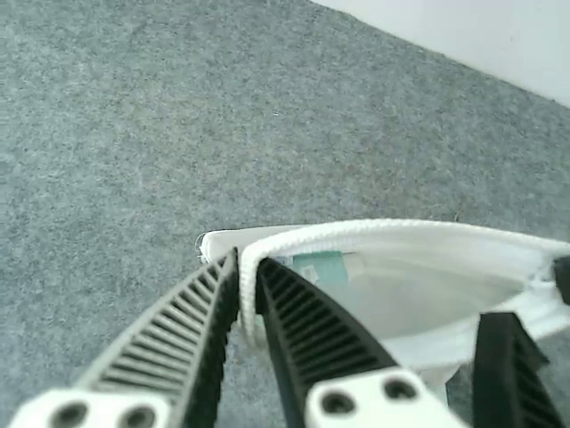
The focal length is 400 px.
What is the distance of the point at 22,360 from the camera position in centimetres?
26.3

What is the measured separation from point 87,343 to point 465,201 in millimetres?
321

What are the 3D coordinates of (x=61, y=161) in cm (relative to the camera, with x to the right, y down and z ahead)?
(-17.3, -4.3, 31.4)

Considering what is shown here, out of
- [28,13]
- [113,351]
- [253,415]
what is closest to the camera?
[113,351]

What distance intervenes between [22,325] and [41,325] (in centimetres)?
1.2

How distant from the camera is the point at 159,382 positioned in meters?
0.08

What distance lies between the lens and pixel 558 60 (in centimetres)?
37.9

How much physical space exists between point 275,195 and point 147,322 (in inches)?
9.42

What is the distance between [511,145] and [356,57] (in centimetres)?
17.1

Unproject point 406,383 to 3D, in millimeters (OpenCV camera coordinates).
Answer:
(24, 32, 77)

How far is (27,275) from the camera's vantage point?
11.10 inches

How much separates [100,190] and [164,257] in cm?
7.4

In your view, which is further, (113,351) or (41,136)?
(41,136)

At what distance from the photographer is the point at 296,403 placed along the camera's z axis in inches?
3.17

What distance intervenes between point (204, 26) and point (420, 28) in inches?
8.42

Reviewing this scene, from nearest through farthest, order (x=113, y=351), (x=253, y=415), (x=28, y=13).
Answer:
1. (x=113, y=351)
2. (x=253, y=415)
3. (x=28, y=13)

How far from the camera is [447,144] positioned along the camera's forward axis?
0.37m

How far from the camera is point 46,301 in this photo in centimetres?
27.7

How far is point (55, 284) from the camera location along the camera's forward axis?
0.924ft

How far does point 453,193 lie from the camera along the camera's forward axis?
35.8 cm

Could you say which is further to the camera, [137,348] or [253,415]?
[253,415]

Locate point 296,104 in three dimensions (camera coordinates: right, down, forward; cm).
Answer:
(1.1, -10.2, 36.6)
